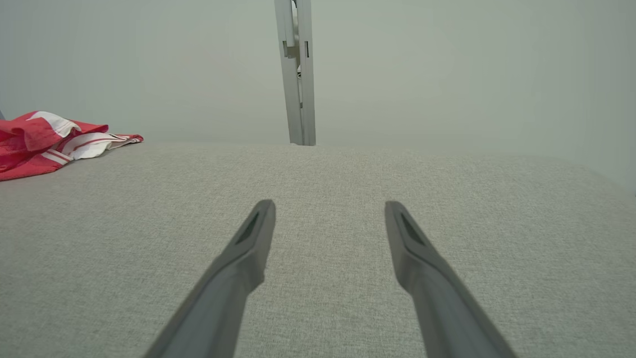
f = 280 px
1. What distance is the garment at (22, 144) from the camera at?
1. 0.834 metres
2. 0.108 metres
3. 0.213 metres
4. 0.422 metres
4.
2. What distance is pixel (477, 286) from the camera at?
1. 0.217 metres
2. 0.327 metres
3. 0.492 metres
1.
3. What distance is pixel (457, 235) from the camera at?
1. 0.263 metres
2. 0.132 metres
1.
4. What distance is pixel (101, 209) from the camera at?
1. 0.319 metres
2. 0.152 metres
1.
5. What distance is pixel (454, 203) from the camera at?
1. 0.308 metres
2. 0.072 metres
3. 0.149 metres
1.
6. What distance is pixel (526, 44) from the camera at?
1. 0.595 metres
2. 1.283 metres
1.
